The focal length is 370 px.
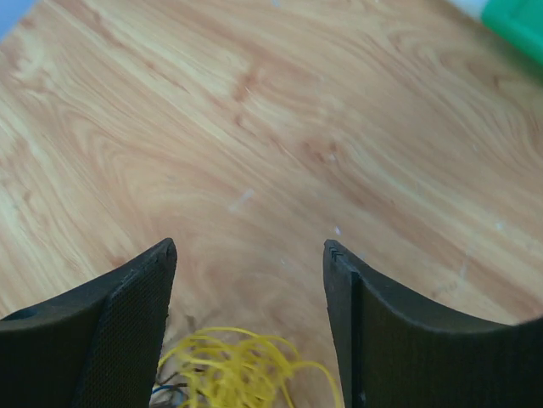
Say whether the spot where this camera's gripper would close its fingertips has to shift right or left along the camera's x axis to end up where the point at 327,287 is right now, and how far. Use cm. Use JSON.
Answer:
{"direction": "right", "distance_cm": 3.0}

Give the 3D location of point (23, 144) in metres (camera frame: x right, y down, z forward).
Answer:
(-0.242, -0.058, 0.348)

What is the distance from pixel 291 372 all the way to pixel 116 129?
0.798 feet

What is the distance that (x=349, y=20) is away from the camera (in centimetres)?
27.8

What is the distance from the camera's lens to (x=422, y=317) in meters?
0.07

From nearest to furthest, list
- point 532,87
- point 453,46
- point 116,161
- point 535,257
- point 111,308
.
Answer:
point 111,308
point 535,257
point 532,87
point 453,46
point 116,161

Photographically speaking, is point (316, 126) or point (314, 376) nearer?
point (314, 376)

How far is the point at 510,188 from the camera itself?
20.9 centimetres

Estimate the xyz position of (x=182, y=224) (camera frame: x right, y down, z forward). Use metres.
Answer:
(-0.065, 0.015, 0.266)

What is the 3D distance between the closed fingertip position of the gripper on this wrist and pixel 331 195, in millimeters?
105

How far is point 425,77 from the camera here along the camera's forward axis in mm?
245

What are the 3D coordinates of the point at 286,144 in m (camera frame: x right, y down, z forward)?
(0.011, -0.043, 0.261)

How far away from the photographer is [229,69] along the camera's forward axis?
29.9 cm

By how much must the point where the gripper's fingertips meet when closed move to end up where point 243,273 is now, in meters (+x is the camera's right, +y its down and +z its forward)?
(-0.010, 0.027, 0.091)

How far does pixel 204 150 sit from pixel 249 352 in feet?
0.49

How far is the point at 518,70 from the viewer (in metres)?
0.23

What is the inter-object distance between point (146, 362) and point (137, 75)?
288 mm

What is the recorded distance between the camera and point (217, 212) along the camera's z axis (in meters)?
0.26

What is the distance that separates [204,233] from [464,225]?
0.542 ft

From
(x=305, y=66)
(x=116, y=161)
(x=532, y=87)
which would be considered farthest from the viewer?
(x=116, y=161)

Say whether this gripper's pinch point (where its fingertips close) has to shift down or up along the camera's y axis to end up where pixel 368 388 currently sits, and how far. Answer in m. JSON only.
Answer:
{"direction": "down", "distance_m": 0.025}

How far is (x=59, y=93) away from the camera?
356 mm

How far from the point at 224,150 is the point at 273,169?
0.04 meters

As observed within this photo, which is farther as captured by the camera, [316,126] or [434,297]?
[316,126]

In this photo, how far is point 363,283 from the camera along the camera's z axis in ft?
0.32

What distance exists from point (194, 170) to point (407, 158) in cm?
15.2
